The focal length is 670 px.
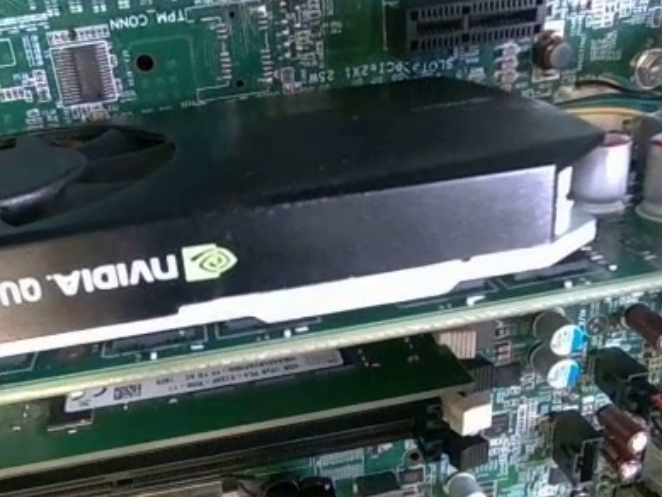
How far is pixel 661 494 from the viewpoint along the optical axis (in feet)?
0.60

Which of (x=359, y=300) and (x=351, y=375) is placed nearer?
(x=359, y=300)

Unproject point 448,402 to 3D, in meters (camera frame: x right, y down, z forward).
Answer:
(0.025, 0.033, 0.144)

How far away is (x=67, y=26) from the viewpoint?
0.367 feet

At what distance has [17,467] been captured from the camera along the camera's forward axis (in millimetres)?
105

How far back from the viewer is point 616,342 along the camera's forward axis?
0.558 ft

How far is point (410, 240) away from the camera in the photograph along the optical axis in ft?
0.21

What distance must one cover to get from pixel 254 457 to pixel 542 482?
0.08 metres

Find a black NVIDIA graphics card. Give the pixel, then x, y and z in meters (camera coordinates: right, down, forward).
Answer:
(145, 222), at (-0.016, -0.002, 0.057)

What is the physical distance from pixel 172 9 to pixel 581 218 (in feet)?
0.26

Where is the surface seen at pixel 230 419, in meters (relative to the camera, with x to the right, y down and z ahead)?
(-0.017, 0.030, 0.114)

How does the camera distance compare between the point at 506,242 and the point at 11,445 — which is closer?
the point at 506,242

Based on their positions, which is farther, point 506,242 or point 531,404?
point 531,404

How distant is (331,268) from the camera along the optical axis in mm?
63

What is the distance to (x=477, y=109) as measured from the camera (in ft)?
0.28

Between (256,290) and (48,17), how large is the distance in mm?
77

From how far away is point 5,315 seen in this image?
57mm

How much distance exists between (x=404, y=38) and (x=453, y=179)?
0.06 metres
